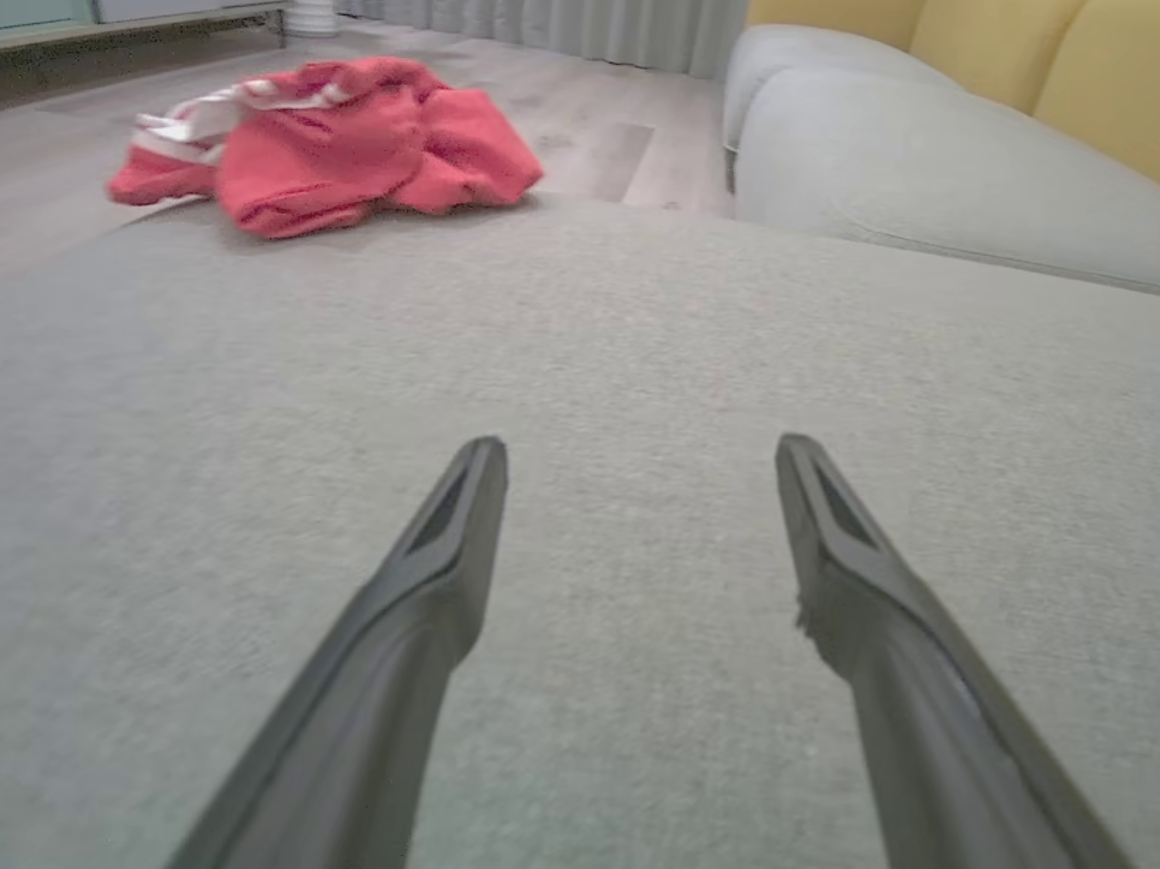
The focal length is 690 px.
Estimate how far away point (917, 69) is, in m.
1.677
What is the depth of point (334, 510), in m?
0.197
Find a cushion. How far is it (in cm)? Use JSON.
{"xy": [885, 161], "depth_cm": 76.8}
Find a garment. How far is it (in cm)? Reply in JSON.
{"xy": [332, 140], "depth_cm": 34.3}
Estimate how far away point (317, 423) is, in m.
0.225
